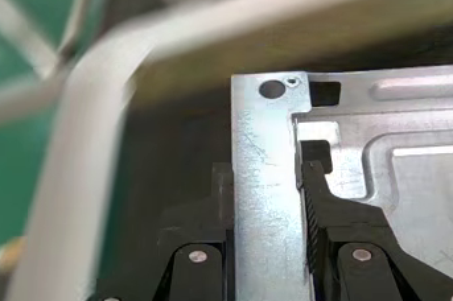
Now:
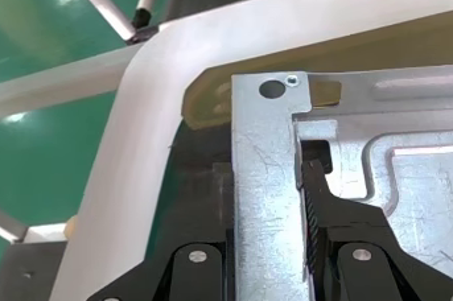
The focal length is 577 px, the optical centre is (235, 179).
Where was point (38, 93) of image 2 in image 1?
out of view
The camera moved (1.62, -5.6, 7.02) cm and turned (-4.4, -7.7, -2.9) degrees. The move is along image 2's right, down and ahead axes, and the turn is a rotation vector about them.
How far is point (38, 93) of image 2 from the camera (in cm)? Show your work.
Same point in image 1: out of view, so can't triangulate
Depth by eye: about 60.3 cm
